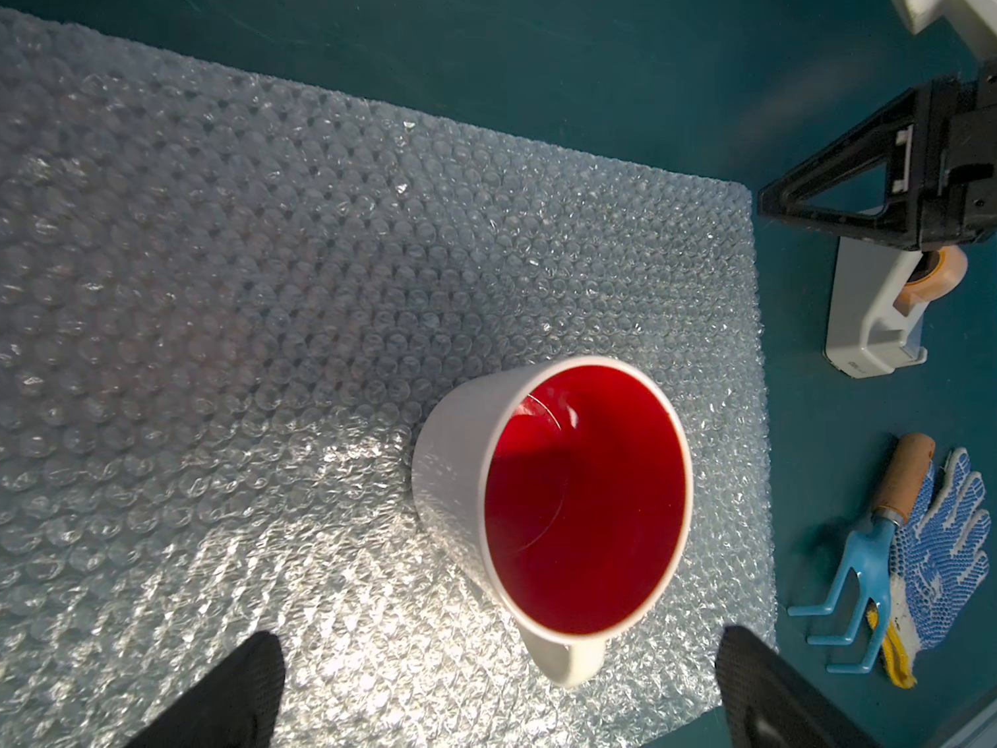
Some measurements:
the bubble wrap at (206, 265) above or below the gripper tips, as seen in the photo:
above
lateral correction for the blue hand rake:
right
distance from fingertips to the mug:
4.8 inches
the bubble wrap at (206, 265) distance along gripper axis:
3.8 inches
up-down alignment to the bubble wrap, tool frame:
1.8 inches up
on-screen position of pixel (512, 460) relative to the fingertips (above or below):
above
